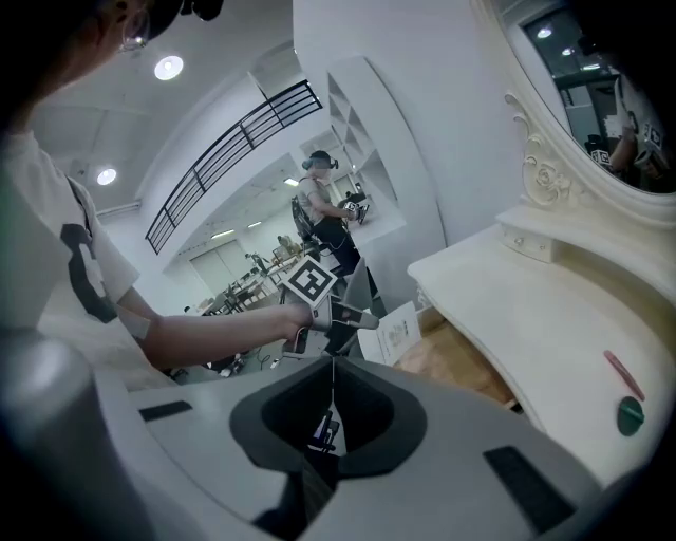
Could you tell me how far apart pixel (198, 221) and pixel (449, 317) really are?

About 4.76 metres

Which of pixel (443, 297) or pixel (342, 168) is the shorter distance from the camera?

Pixel (443, 297)

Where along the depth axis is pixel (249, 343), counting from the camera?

About 0.22 metres

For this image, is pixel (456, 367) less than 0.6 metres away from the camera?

Yes

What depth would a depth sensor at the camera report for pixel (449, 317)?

About 0.30 metres

